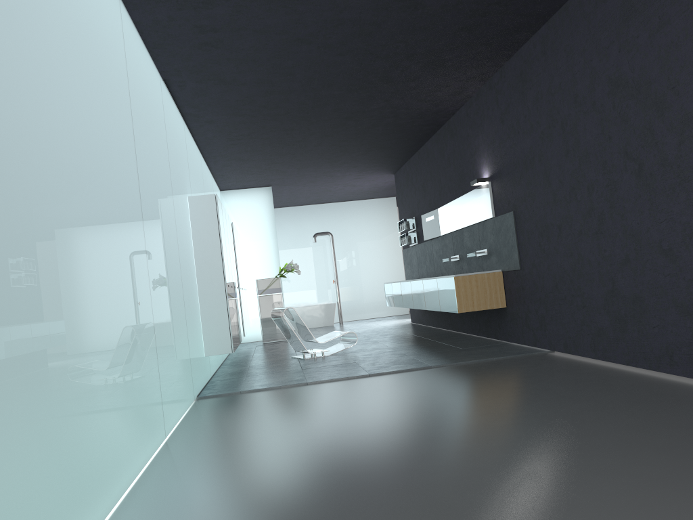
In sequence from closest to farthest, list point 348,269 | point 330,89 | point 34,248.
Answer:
point 34,248, point 330,89, point 348,269

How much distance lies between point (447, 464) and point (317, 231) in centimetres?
1554

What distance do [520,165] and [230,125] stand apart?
4435mm

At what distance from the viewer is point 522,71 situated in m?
7.46

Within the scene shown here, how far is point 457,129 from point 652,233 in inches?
208

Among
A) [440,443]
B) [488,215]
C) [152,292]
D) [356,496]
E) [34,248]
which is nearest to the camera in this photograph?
[34,248]

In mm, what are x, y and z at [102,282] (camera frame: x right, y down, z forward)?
(-1493, 55, 3671)

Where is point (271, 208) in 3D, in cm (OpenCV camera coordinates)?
(-185, -161, 1486)

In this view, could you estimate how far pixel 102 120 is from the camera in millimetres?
4100

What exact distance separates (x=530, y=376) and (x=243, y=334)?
6725 mm

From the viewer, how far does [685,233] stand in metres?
4.87

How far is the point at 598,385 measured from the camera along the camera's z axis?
17.3 feet

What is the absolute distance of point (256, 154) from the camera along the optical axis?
1145cm

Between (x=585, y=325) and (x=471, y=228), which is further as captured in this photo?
(x=471, y=228)

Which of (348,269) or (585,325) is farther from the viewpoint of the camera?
(348,269)

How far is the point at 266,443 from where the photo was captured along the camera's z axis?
453 cm

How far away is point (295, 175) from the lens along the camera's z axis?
13853 millimetres

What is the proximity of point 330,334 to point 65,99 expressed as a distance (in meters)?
7.42

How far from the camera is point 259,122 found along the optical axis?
934 centimetres

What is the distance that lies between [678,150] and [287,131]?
6.49m

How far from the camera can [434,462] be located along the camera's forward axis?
3.60m

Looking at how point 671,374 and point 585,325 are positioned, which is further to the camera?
point 585,325

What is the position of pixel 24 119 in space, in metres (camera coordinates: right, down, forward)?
(-1.45, -0.69, 2.71)
